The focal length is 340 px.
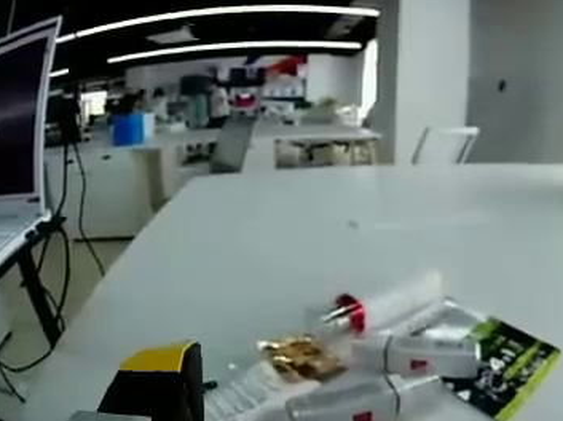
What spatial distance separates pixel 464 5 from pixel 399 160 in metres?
1.55

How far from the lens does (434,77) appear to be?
249.7cm

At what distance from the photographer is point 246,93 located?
514.9 cm

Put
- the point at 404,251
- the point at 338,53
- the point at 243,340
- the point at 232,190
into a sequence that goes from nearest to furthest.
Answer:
the point at 243,340, the point at 404,251, the point at 232,190, the point at 338,53

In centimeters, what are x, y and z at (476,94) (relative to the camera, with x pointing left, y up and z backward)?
(-197.0, 123.7, -295.0)

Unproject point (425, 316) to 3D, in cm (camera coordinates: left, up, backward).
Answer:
(-15.4, -12.1, -33.8)

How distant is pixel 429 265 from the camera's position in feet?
1.49

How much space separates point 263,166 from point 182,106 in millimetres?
3406

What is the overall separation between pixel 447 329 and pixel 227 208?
59.1cm

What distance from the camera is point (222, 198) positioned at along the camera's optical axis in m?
0.88

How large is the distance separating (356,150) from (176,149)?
210.1cm

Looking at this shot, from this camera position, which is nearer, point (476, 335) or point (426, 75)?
point (476, 335)

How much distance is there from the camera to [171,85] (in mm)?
5542

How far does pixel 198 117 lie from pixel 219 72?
87.0 cm

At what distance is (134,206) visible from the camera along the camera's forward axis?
257.4 centimetres

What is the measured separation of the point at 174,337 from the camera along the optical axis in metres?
0.35

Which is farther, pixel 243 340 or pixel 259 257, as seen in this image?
pixel 259 257

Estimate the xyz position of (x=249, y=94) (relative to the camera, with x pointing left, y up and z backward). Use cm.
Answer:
(56.8, 177.4, -509.2)

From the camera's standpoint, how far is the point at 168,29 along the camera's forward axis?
487.7cm

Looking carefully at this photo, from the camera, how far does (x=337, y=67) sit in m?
5.22

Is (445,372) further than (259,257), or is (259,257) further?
(259,257)

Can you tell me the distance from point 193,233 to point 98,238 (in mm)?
2485

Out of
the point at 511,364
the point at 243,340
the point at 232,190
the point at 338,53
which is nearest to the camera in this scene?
the point at 511,364
